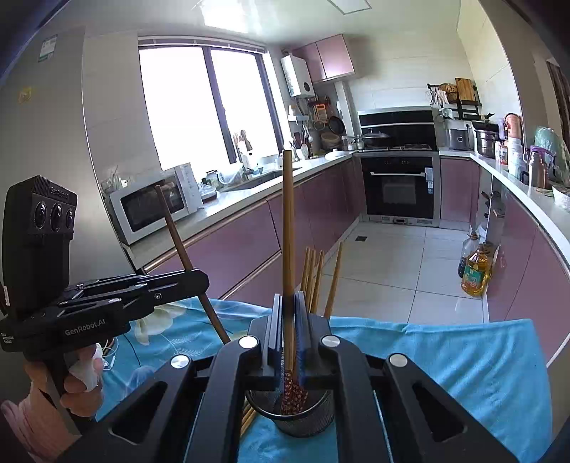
The distance from the camera to the spot at (x=197, y=87) is 1.35 meters.
The spot at (x=356, y=132) appears at a camera distance of 2.35 meters.
The spot at (x=334, y=168) and the spot at (x=197, y=87) are 1.39 meters apart.
Measured from the camera, the spot at (x=462, y=276) is 1.19 meters away.
The front-to-back separation from the spot at (x=114, y=140) back to the spot at (x=334, y=168) is 0.94 meters.
The camera sees the spot at (x=409, y=172) at a depth of 1.80 meters.
